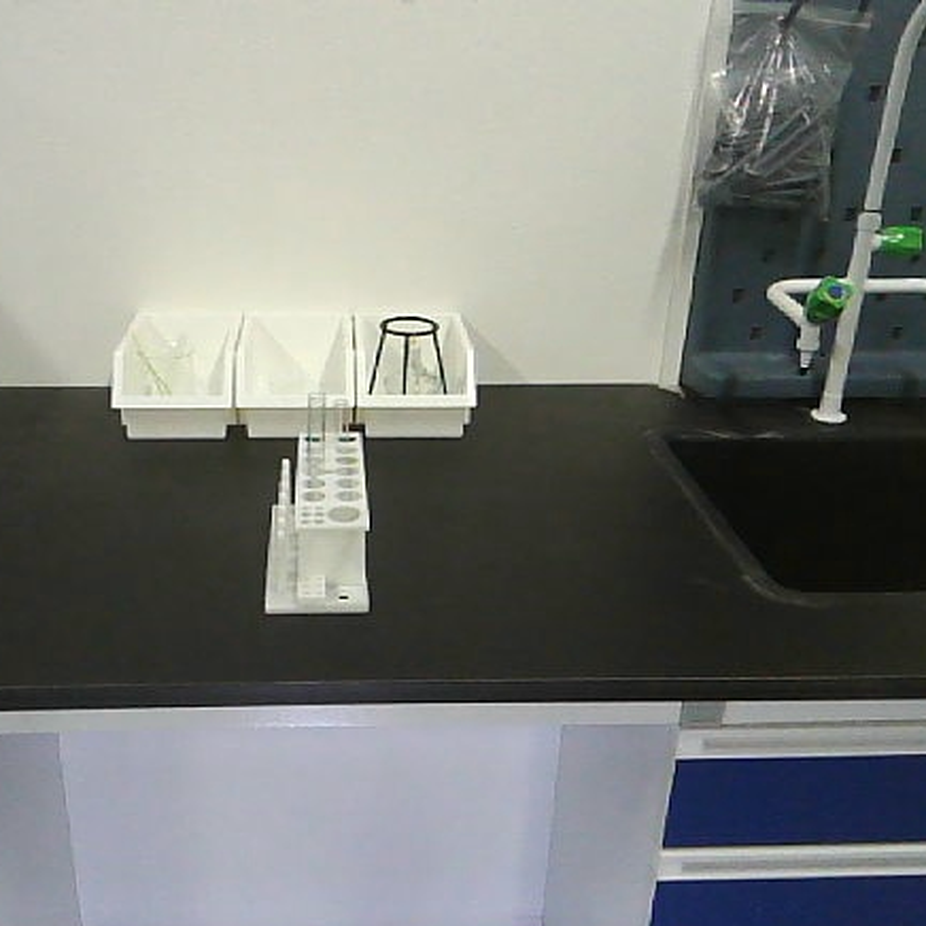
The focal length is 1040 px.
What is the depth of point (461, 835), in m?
1.458
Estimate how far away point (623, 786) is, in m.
1.142
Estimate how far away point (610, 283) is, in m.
1.507
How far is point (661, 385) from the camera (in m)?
1.542
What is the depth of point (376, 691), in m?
0.906
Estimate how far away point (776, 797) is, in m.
0.992
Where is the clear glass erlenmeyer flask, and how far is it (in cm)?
(406, 364), 146.0 cm
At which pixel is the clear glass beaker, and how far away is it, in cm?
(170, 357), 149.7 cm
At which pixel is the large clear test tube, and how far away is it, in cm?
(315, 415), 135.0 cm
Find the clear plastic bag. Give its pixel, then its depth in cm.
(778, 81), 135.9 cm
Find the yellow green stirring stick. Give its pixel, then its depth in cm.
(151, 368), 143.5 cm
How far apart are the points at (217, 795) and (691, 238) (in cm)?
101.9
